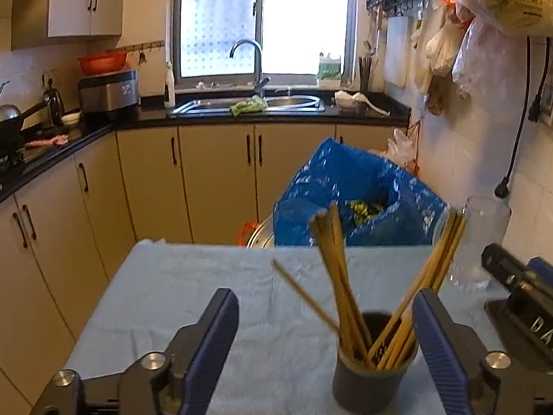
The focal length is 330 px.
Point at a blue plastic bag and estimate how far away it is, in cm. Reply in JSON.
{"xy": [342, 173], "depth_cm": 87.8}
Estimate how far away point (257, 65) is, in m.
1.865
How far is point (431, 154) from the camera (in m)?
1.226
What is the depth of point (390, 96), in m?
1.780
